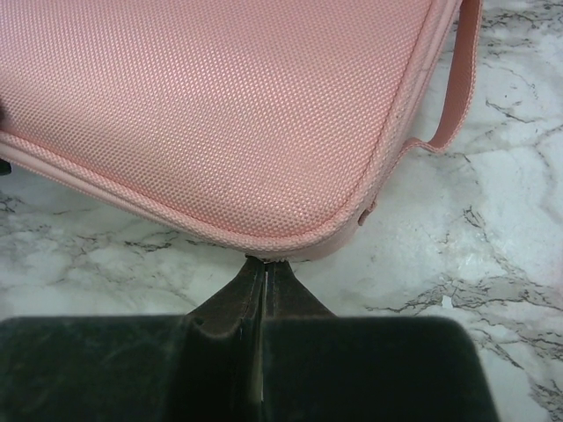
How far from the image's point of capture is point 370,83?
0.121m

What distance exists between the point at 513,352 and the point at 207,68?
0.667 feet

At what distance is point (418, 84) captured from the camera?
12.2 cm

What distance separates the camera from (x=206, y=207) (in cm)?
11.6

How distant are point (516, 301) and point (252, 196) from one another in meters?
0.164

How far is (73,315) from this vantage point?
0.215m

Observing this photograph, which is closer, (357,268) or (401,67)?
(401,67)

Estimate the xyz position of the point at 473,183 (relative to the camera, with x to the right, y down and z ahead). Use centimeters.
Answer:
(11.1, -1.7, 20.1)

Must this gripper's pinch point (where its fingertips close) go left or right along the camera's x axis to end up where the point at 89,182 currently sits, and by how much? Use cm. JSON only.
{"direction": "left", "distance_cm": 6.3}

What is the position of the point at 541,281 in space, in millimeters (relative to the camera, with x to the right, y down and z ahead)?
(141, 38, 186)

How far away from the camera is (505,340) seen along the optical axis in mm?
182

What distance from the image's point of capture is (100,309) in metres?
0.208

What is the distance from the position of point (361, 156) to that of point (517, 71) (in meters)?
0.169

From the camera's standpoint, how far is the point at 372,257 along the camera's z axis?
19.8 cm

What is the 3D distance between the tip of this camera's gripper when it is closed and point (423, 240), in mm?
99

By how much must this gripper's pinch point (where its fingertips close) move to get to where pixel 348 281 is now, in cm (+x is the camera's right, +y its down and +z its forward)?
(4.3, 2.0, 4.8)

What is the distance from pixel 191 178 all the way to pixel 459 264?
6.13 inches

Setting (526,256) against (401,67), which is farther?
(526,256)

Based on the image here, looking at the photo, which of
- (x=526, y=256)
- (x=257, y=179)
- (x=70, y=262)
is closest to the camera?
(x=257, y=179)

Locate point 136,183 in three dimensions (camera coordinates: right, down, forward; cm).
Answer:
(-5.1, -1.0, 11.9)

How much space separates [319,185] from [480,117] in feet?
0.500

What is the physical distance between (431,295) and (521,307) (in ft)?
0.155

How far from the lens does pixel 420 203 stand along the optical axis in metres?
0.202

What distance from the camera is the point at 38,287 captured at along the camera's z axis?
215mm

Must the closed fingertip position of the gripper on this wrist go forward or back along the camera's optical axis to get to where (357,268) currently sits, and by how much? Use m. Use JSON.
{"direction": "forward", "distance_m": 0.049}

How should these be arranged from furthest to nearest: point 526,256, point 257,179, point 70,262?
point 70,262 > point 526,256 > point 257,179

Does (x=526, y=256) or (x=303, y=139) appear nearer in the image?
(x=303, y=139)
